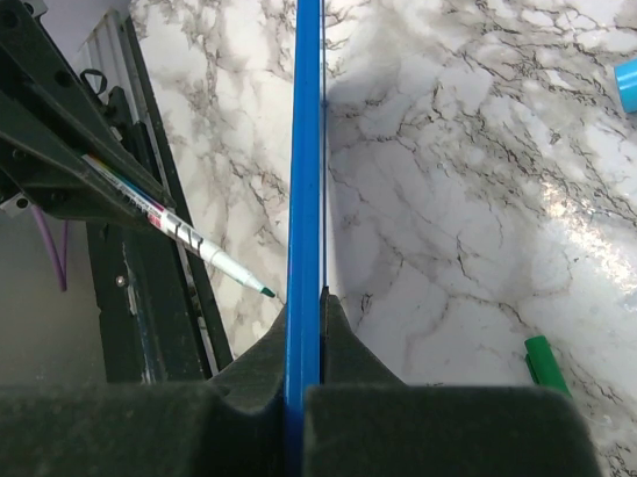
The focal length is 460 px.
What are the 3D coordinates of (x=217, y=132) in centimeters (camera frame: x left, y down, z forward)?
(10.0, -10.5, 45.9)

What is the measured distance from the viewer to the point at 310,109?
0.328 ft

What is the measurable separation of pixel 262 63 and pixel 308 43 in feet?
1.19

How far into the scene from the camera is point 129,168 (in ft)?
0.76

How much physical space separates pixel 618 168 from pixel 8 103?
12.00 inches

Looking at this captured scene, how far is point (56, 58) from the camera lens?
23.2cm

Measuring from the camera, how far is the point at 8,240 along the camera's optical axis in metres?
0.71

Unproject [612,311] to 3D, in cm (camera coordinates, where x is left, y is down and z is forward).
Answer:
(-14.4, 3.6, 21.7)

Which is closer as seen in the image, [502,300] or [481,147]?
[502,300]

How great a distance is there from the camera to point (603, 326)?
21.7cm

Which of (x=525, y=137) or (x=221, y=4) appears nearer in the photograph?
(x=525, y=137)

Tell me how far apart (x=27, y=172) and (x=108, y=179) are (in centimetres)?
5.0

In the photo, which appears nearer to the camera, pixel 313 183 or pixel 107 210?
pixel 313 183

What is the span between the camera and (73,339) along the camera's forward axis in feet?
1.68

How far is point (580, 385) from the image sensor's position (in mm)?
216

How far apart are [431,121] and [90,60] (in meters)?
0.62

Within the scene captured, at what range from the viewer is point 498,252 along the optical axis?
0.26 meters
